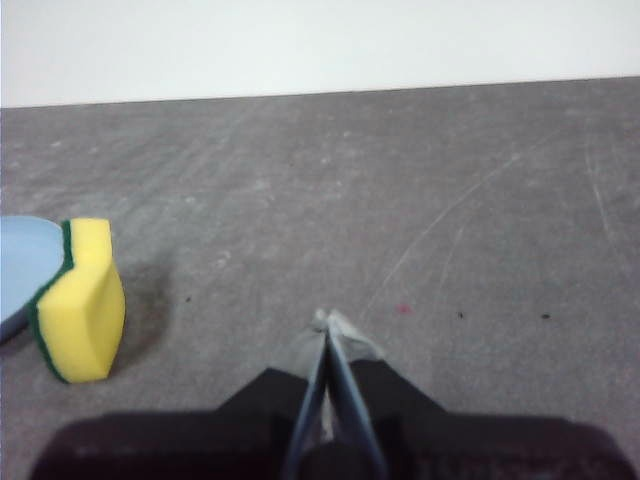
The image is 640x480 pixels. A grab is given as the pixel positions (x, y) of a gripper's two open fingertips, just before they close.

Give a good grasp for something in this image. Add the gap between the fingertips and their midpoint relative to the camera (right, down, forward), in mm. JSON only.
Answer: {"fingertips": [[21, 333], [151, 297]], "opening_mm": 75, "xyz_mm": [-147, 47, 278]}

